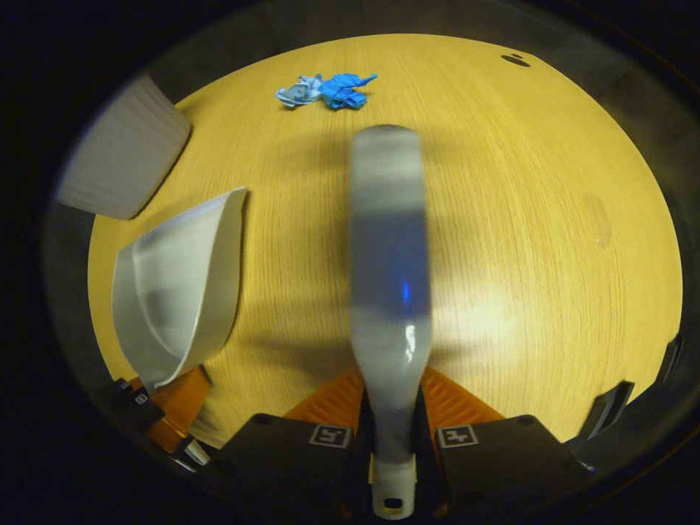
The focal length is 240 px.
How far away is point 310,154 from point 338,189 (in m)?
0.044

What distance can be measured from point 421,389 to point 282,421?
71mm

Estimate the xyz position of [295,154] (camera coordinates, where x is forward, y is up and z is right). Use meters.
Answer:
(0.160, 0.094, -0.046)

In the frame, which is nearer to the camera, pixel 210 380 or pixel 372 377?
pixel 372 377

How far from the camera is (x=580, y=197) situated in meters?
0.112

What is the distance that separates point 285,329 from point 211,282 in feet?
0.191

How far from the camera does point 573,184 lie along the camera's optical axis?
0.114m

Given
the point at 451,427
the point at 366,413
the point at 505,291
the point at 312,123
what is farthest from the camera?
the point at 312,123

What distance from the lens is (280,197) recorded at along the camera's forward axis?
156 mm

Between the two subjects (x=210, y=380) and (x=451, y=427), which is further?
(x=210, y=380)

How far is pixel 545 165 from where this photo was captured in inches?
4.79

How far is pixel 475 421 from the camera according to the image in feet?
0.212

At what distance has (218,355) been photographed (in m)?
0.149

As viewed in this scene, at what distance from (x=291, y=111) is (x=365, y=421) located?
0.266 m

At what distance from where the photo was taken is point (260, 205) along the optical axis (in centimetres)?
15.8

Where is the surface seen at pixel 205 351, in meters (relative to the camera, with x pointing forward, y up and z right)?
(0.125, -0.066, -0.101)

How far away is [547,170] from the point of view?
0.397ft

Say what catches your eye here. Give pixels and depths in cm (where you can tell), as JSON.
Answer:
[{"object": "small grey broom", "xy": [389, 240]}, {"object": "wooden table", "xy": [542, 219], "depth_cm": 11.9}, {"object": "dustpan", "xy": [177, 284]}]
